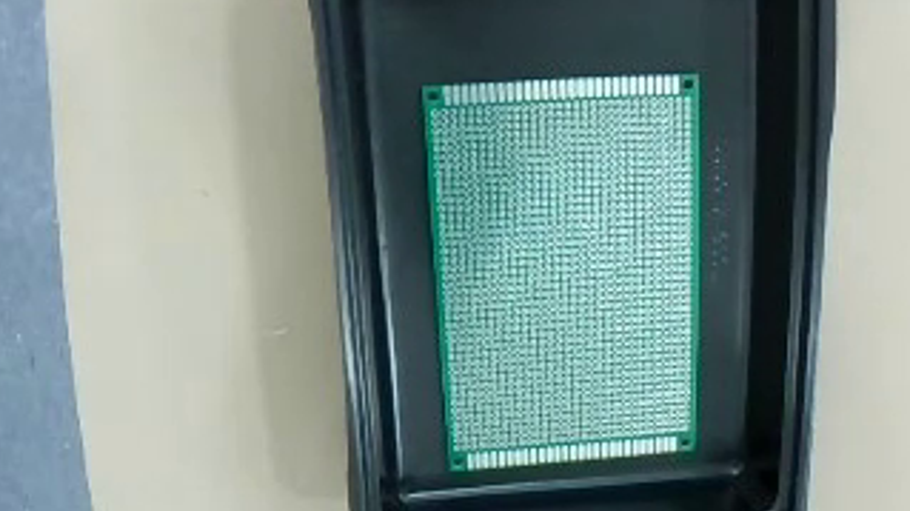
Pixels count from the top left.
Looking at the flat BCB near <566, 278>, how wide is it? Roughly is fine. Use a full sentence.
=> The real-world width of the flat BCB near <566, 278> is close to 0.08 meters.
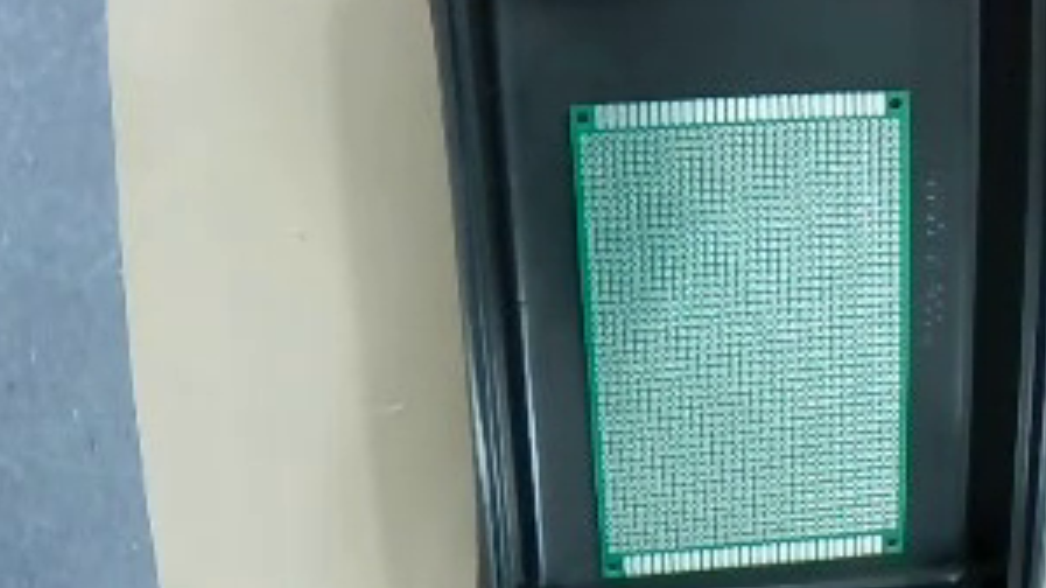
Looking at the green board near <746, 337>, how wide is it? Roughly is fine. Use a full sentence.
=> The real-world width of the green board near <746, 337> is close to 0.08 meters.
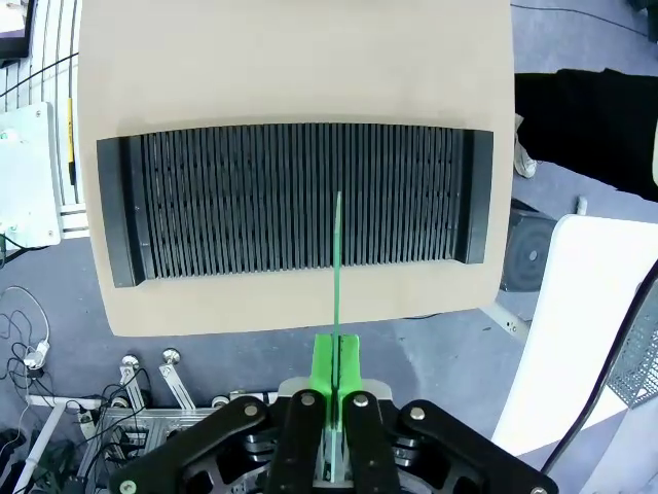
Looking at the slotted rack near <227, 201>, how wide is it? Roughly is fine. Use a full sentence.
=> The real-world width of the slotted rack near <227, 201> is close to 0.18 meters.
